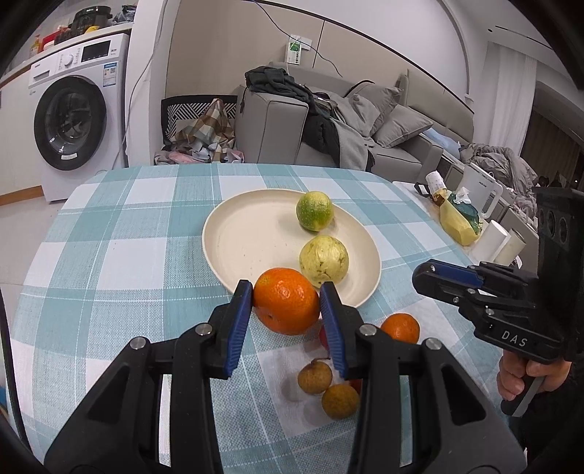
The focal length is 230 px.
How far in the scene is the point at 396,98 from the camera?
113.4 cm

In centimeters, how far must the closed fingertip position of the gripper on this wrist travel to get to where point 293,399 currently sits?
9.4

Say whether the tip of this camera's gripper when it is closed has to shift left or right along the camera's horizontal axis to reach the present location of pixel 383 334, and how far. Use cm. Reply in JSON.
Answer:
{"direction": "right", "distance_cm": 3.8}

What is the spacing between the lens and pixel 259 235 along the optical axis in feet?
0.862

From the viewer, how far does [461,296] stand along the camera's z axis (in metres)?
0.122

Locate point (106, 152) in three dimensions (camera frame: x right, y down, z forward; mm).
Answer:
(-867, -363, 781)

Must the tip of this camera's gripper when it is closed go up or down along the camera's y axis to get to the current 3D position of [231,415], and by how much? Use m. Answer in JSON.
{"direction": "down", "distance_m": 0.098}

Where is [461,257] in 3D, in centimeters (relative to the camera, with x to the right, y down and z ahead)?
(33.6, 5.6, 33.0)

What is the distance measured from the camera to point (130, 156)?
893 mm

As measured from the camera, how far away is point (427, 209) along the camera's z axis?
2.254 ft

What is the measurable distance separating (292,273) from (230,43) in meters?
1.597

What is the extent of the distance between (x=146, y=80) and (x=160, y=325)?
105.4cm

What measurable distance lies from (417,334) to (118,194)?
421 mm

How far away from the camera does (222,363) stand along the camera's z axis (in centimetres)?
6.6

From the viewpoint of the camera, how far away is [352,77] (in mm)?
1456

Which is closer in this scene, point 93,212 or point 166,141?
point 93,212

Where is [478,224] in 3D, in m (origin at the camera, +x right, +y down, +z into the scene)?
(0.626, -0.010, 0.527)

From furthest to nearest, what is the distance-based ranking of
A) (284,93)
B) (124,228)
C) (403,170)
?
(403,170) > (284,93) > (124,228)

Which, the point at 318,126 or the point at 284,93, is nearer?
the point at 284,93

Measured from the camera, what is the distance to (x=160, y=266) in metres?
0.203

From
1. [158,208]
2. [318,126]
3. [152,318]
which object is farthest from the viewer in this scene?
[318,126]

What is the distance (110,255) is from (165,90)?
1449 millimetres

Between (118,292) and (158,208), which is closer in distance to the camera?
(118,292)

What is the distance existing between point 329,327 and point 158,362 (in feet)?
0.242

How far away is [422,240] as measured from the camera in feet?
1.126

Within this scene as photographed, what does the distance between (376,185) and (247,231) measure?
1.144ft

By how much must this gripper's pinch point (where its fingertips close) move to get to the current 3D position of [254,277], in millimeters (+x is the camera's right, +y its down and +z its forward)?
(-30, 14, 85)
